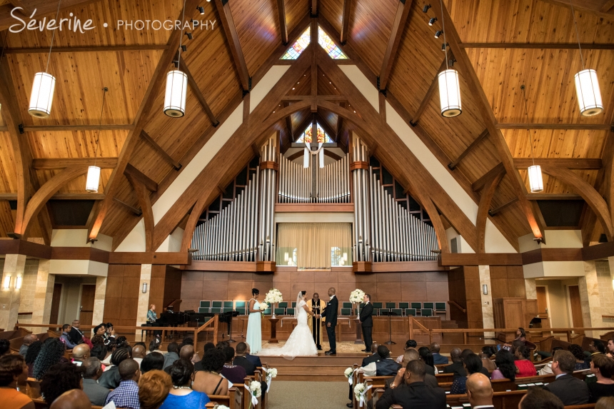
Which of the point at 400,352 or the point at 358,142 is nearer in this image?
the point at 400,352

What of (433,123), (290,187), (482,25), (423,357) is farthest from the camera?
(290,187)

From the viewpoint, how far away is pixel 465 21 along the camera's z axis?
7.80m

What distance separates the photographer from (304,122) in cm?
1616

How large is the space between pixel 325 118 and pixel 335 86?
7.92 feet

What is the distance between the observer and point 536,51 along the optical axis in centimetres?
789

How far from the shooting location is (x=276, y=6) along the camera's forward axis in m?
11.5

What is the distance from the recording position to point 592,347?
5.84 metres

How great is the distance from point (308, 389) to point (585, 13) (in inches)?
315

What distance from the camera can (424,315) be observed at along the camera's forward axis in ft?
37.6

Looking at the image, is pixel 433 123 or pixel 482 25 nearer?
pixel 482 25

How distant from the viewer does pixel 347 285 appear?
13398mm

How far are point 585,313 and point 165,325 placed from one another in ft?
33.5

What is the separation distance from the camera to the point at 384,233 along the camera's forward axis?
43.0 ft

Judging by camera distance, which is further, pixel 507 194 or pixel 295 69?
pixel 295 69

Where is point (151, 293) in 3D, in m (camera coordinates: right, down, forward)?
(-4.40, 2.50, 11.75)

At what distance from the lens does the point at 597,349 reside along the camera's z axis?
18.6ft

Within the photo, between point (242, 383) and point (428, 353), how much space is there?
2043mm

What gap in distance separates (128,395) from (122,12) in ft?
24.5

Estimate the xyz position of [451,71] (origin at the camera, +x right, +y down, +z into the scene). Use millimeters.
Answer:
(2009, -1855, 5789)

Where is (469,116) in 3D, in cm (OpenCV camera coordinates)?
(386, -209, 990)

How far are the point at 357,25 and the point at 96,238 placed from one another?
9284 millimetres

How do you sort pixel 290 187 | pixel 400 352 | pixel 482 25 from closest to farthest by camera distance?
pixel 482 25, pixel 400 352, pixel 290 187
